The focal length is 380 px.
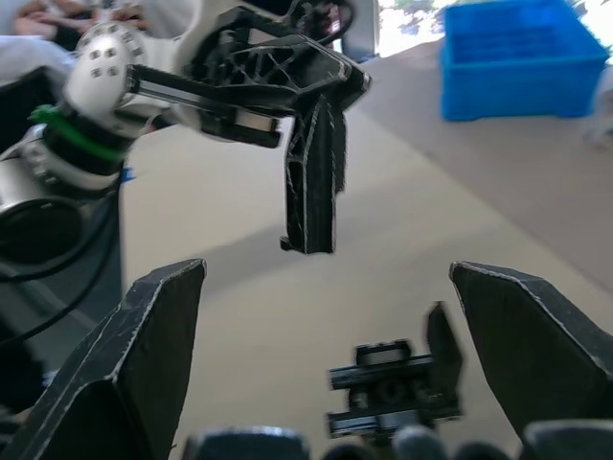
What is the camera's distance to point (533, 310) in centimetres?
7.0

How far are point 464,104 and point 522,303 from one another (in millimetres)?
505

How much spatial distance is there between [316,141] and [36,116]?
9.34 inches

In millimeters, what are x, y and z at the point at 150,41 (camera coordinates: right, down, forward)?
(-102, -124, 243)

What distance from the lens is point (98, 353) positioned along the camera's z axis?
0.060m

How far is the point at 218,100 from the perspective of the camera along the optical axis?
0.536 feet

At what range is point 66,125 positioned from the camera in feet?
0.854

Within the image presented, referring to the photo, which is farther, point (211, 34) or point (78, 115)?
point (78, 115)

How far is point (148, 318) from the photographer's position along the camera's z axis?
0.219 feet

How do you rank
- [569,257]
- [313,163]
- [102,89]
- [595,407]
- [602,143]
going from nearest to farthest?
[595,407], [313,163], [102,89], [569,257], [602,143]

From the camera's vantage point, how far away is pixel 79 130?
0.864 ft

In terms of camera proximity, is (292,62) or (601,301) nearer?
(292,62)

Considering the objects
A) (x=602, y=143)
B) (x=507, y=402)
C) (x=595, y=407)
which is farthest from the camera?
(x=602, y=143)

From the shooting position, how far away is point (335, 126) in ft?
0.436

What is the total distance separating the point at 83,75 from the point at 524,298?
28.5cm

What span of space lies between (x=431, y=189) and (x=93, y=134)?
13.89 inches

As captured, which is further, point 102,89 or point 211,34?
point 102,89

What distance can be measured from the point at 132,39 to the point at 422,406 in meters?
0.287

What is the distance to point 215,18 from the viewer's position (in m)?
0.173

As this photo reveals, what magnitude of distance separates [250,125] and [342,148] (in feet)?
0.219

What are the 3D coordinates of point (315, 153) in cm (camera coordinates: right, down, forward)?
(0.3, -2.6, 12.8)

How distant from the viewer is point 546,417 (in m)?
0.067

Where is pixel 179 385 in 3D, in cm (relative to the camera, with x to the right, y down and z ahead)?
(-2.6, 3.2, 7.8)
